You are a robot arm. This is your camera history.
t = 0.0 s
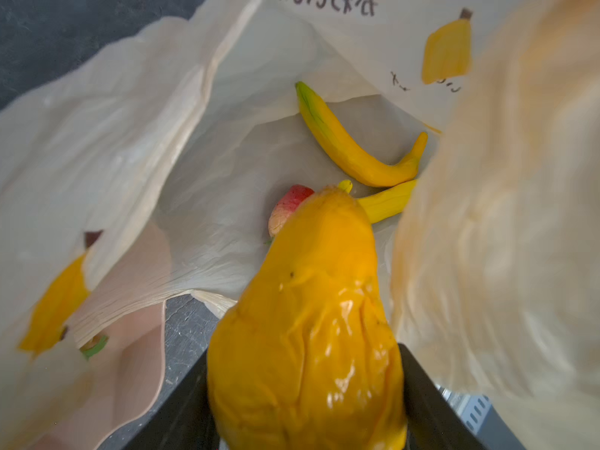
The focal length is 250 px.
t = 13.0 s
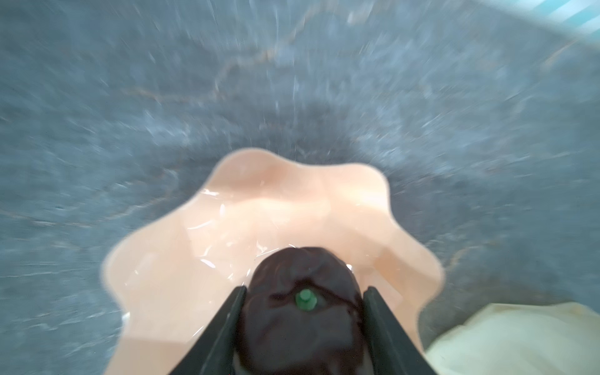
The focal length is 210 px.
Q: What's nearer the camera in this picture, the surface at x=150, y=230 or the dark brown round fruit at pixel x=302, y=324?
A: The dark brown round fruit at pixel x=302, y=324 is nearer the lens.
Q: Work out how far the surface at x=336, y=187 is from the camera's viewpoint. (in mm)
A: Close to 171 mm.
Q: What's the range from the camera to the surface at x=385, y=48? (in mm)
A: About 233 mm.
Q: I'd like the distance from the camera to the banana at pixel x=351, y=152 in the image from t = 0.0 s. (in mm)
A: Depth: 278 mm.
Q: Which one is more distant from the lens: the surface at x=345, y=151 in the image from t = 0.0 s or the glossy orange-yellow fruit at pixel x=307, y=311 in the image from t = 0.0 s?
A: The surface at x=345, y=151 in the image from t = 0.0 s lies farther out.
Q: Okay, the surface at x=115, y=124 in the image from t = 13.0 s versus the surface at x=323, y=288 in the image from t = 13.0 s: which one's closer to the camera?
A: Going with the surface at x=323, y=288 in the image from t = 13.0 s.
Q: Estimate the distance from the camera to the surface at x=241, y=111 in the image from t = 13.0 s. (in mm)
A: The surface at x=241, y=111 in the image from t = 13.0 s sits about 204 mm away.
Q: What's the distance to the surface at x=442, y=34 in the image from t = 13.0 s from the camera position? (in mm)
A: The surface at x=442, y=34 in the image from t = 13.0 s sits about 248 mm away.
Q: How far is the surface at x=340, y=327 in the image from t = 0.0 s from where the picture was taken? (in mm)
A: About 68 mm.
